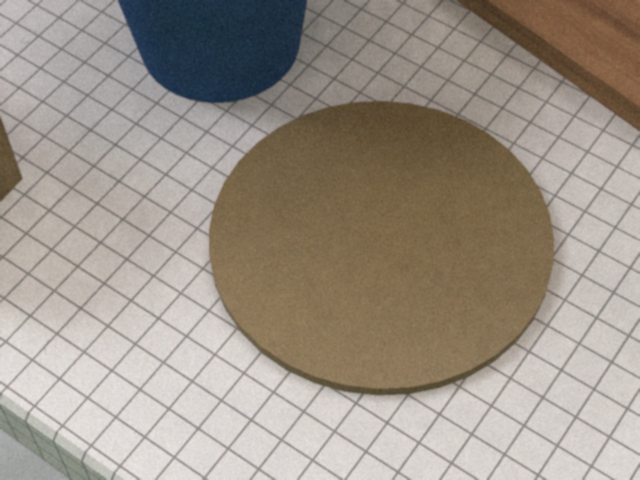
Quick check: how far is the coaster @ (381, 247) from the surface at (429, 165), in cm? Digits only.
=> 3.2
How far does the camera sit from the coaster @ (381, 247), in cm? Digits only.
=> 34.9
What distance is the surface at (336, 253) from the camera at, in cm? Digits only.
=> 34.8
How far off is the surface at (336, 253) from the surface at (493, 50), in cm? Digits only.
=> 9.4
Which is nearer to us in this shot, the surface at (79, 38) or the surface at (267, 263)?
=> surface at (267, 263)
The surface at (110, 100) is how far from the camera, in cm? Digits only.
=> 38.6
Calculate the distance from the surface at (110, 100) to the surface at (267, 263). Measure in cm. Digits only.
=> 8.1
